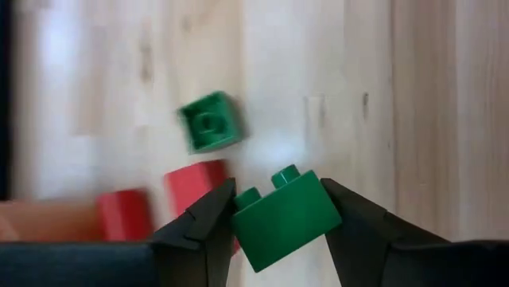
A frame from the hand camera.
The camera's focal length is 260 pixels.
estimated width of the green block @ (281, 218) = 1.9 centimetres
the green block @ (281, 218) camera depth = 8.0 centimetres
